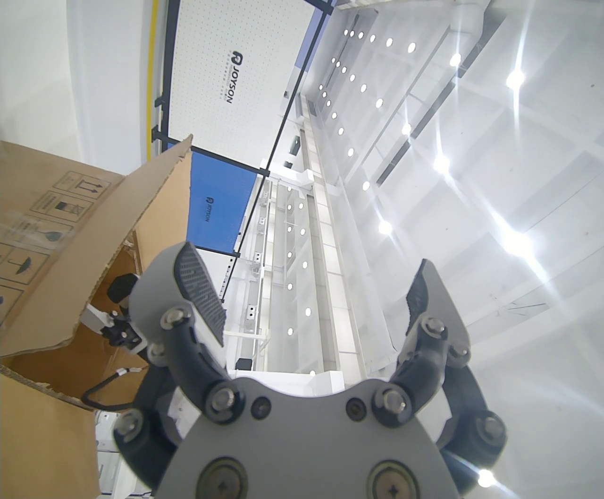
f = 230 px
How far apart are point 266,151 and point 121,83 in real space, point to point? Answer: Best guess: 1.28m.
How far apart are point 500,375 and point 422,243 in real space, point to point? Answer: Best guess: 2.61m.
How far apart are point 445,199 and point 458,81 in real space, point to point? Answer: Best guess: 2.26m.
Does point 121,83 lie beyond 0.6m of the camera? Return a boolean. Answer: True
